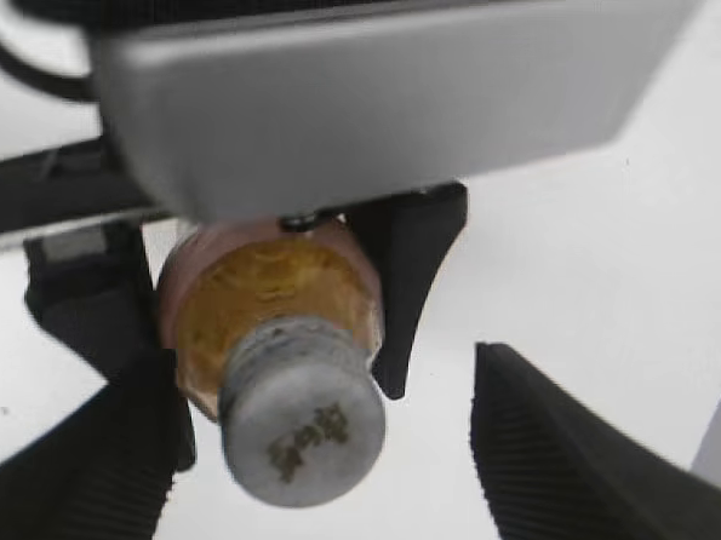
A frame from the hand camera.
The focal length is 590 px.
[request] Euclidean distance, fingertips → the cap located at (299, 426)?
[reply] 19 millimetres
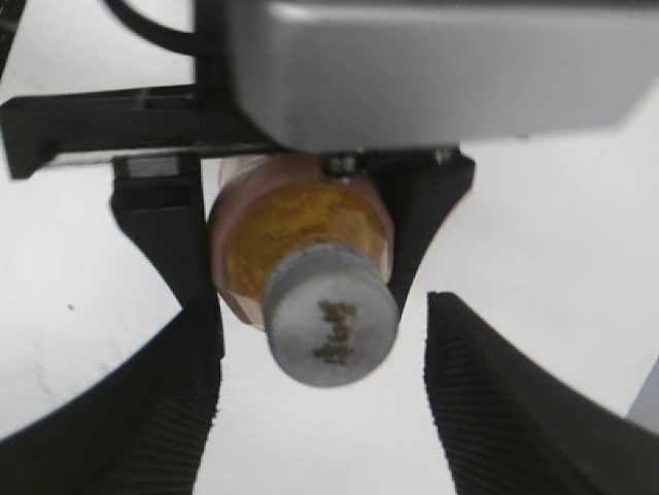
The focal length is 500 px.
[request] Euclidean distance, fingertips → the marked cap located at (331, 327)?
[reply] 9 millimetres
